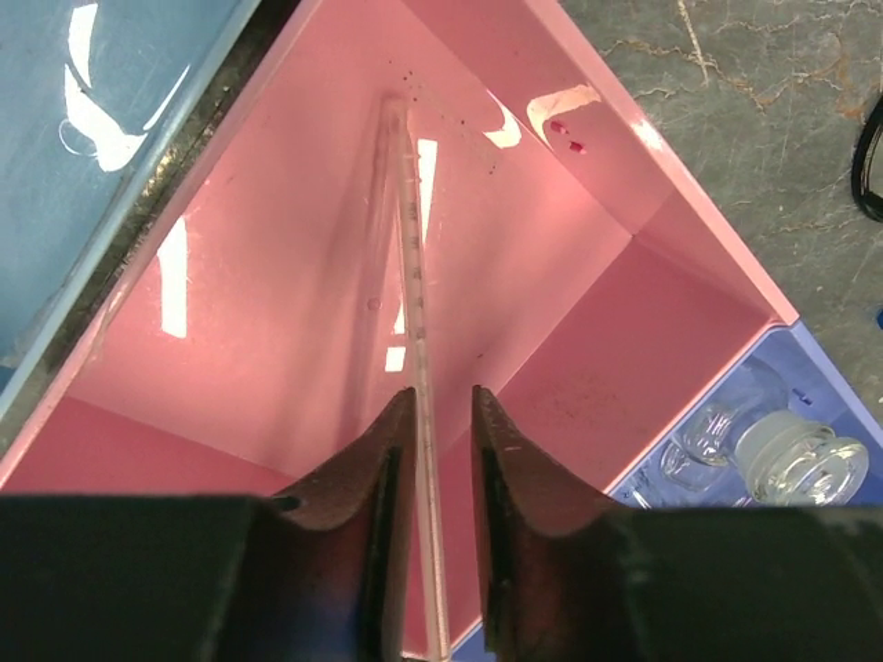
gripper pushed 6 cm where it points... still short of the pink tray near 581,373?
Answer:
No.
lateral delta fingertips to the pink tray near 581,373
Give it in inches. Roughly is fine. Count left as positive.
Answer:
-2
